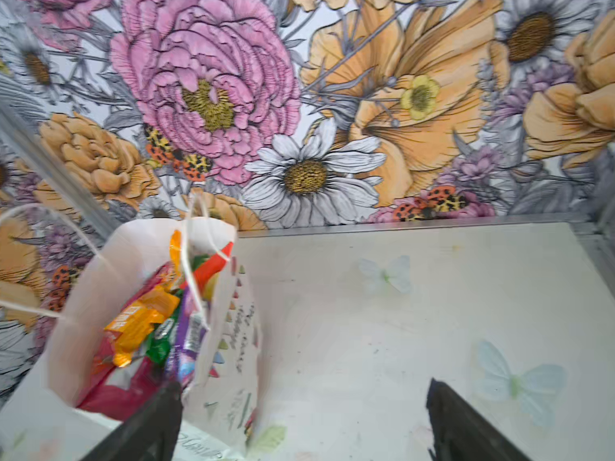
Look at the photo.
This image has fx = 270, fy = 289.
(1) Depth-wise, the point at x=174, y=239 or the point at x=500, y=209: which comes first?
Solution: The point at x=174, y=239
(2) Order the point at x=462, y=133 and the point at x=243, y=399 by distance to the camera: which is closest?
Solution: The point at x=243, y=399
(3) How far away from the viewer does the point at x=382, y=225 sit (inches)?
Solution: 25.1 in
(4) Less than 20 in from the camera: is that where the point at x=411, y=15 is?
Solution: Yep
(5) What's the depth to the point at x=75, y=267 (inches)?
Solution: 28.7 in
(6) Tell me how far it is between the point at x=462, y=133 and the point at x=411, y=15. Answer in inches.
Solution: 7.8 in
(7) The point at x=243, y=399 to the point at x=382, y=225, how far (inches)?
Solution: 17.7 in
